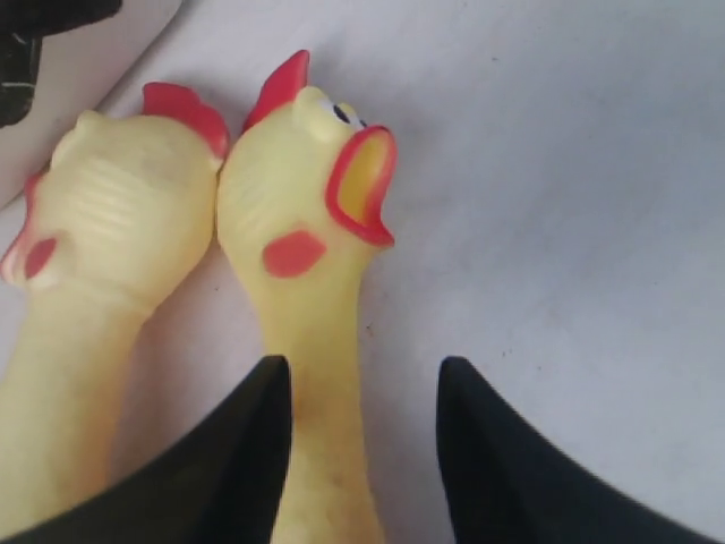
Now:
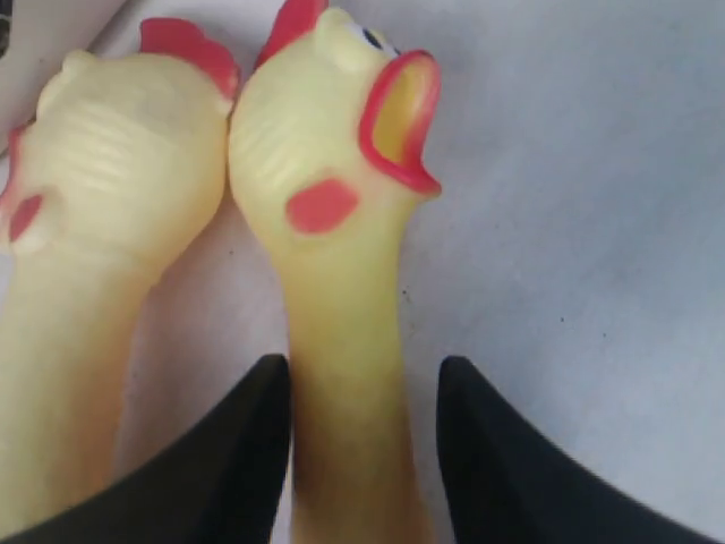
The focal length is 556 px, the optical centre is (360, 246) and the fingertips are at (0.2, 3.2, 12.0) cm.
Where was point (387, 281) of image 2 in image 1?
[349, 318]
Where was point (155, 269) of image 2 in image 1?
[151, 303]
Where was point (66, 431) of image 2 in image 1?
[73, 442]
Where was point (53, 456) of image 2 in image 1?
[62, 464]
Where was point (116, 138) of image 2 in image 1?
[121, 192]
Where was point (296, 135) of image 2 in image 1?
[274, 193]
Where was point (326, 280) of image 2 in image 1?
[296, 315]
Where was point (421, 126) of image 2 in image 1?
[380, 188]
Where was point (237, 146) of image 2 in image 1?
[224, 199]
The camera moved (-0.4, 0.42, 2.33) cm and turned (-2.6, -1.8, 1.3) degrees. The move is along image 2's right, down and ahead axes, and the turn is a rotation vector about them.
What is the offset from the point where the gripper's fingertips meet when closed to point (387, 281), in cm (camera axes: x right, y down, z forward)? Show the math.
Match in image 1: (349, 318)
Lens distortion: small
Corrected for the turn = (349, 318) rotated by (2.6, 1.8, -1.3) degrees = (368, 293)
Parallax in x = 368 - 387 = -19 px
Pixels from centre = 368 - 360 = 8 px
Depth = (focal length * move right - pixels from centre * move ahead) / parallax = (556 * (-0.4) - 8 * 2.33) / (-19) = (-222.4 - 18.64) / (-19) = -241.04 / (-19) = 12.7 cm
Right of the camera = (x - centre x) * depth / focal length = (387 - 360) * 12.7 / 556 = 0.6 cm
Down from the camera = (y - centre y) * depth / focal length = (281 - 246) * 12.7 / 556 = 0.8 cm
From the fingertips = (right, down, depth) - fingertips = (0.6, 0.8, 12.7) - (0.2, 3.2, 12.0) = (0.4, -2.4, 0.7) cm
Is that point where the fingertips would close? no
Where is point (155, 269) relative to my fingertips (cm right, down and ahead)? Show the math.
Match in image 1: (151, 303)
Lens distortion: small
Corrected for the turn = (151, 303) rotated by (2.6, 1.8, -1.3) degrees = (172, 282)
Parallax in x = 172 - 155 = 17 px
Pixels from centre = 172 - 360 = -188 px
Depth = (focal length * move right - pixels from centre * move ahead) / parallax = (556 * (-0.4) - (-188) * 2.33) / 17 = (-222.4 - (-438.04)) / 17 = 215.64 / 17 = 12.7 cm
Right of the camera = (x - centre x) * depth / focal length = (155 - 360) * 12.7 / 556 = -4.7 cm
Down from the camera = (y - centre y) * depth / focal length = (269 - 246) * 12.7 / 556 = 0.5 cm
From the fingertips = (right, down, depth) - fingertips = (-4.7, 0.5, 12.7) - (0.2, 3.2, 12.0) = (-4.9, -2.7, 0.7) cm
Is that point where the fingertips would close? no
